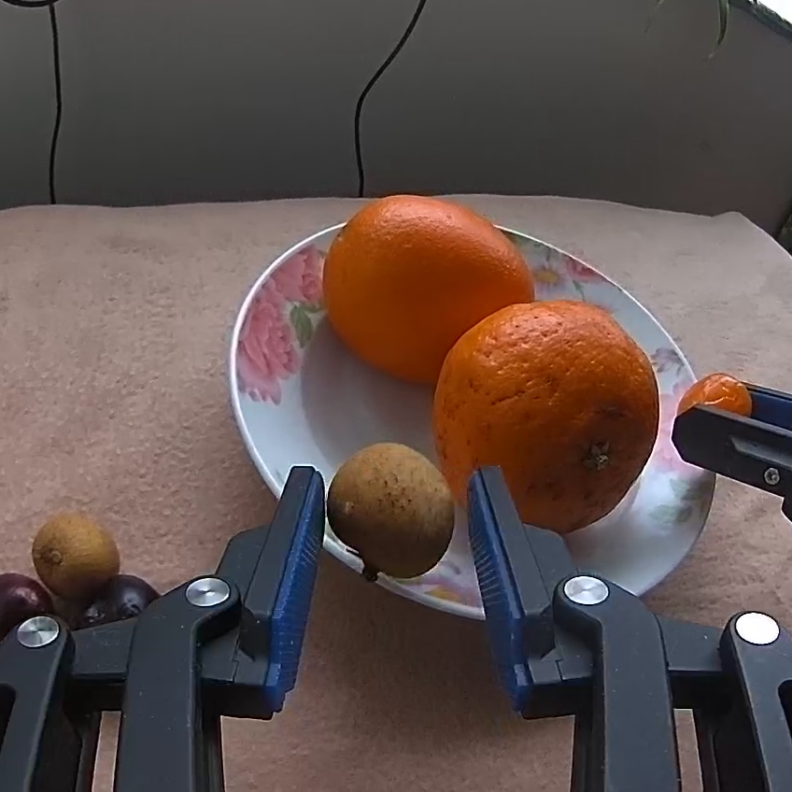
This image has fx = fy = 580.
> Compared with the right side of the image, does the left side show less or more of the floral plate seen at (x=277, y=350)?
More.
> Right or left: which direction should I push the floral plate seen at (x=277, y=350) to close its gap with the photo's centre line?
Right.
